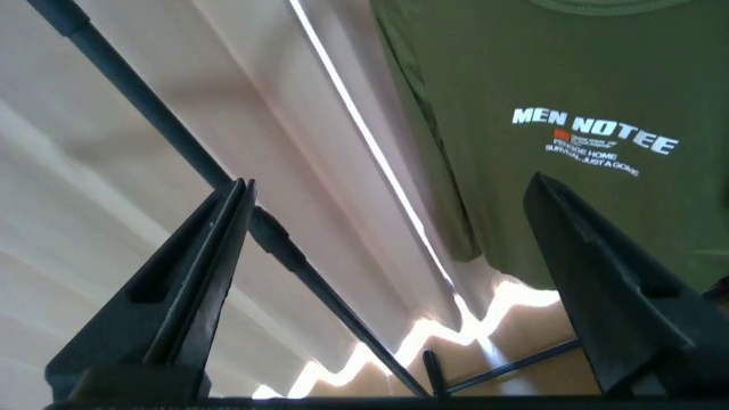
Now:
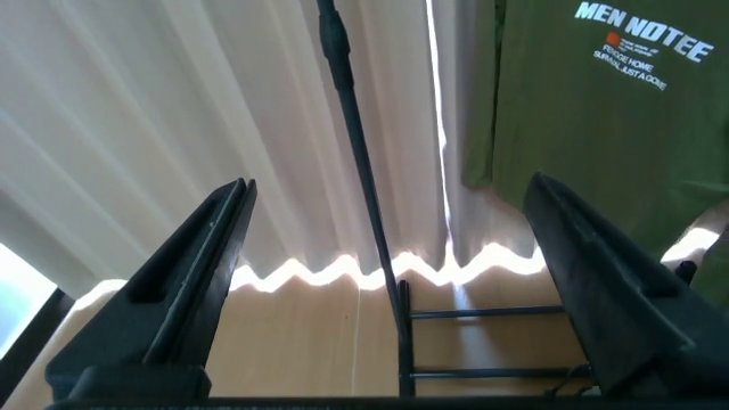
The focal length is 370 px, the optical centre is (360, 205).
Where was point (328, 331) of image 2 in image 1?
out of view
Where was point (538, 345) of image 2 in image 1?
[586, 384]
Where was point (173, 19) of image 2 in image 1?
[106, 214]
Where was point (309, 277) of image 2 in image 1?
[331, 378]
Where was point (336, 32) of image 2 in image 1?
[265, 218]
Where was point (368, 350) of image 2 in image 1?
out of view
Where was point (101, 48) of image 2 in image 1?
[44, 259]
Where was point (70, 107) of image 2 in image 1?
[33, 316]
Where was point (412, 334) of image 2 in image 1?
out of view
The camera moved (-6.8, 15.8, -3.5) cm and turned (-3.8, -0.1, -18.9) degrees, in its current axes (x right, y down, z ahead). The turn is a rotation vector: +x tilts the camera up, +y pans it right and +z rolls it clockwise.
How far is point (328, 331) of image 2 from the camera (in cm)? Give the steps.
In image 1: out of view, so can't triangulate
Estimated depth ≈ 105.0 cm
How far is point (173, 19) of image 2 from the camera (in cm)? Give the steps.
In image 1: (106, 214)
Lens distortion: small
Corrected for the turn = (106, 214) rotated by (3.8, 0.1, 18.9) degrees = (120, 107)
Parallax in y = 107 - 19 = 88 px
Pixels from centre = 107 - 205 = -98 px
Depth = (focal length × move down - pixels from centre × move ahead) / parallax = (370 × 15.8 - (-98) × (-3.5)) / 88 = (5846 - 343) / 88 = 5503 / 88 = 62.5 cm
